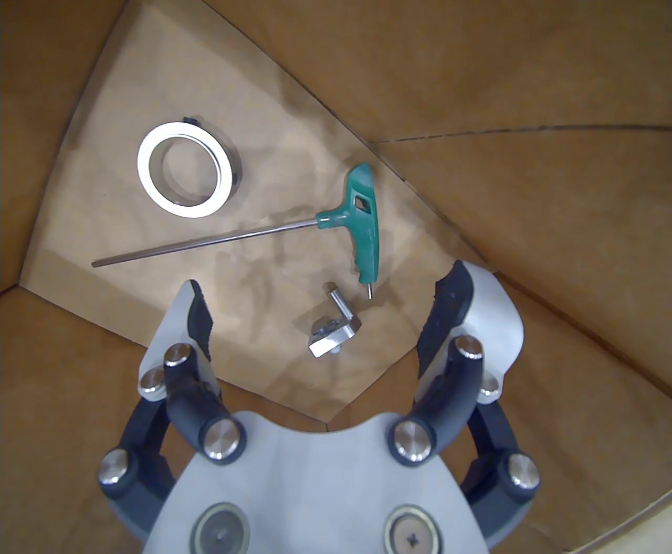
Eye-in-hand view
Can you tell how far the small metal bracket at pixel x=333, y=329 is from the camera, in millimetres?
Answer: ~180 millimetres.
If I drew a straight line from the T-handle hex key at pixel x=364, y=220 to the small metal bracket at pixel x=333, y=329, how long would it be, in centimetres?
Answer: ~8.1 centimetres.
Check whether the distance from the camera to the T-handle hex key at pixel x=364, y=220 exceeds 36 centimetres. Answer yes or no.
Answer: No.
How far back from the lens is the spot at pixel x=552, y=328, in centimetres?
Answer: ~14.8 centimetres.
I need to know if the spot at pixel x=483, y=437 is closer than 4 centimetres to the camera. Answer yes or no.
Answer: No.
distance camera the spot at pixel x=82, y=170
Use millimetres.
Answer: ~136 millimetres.
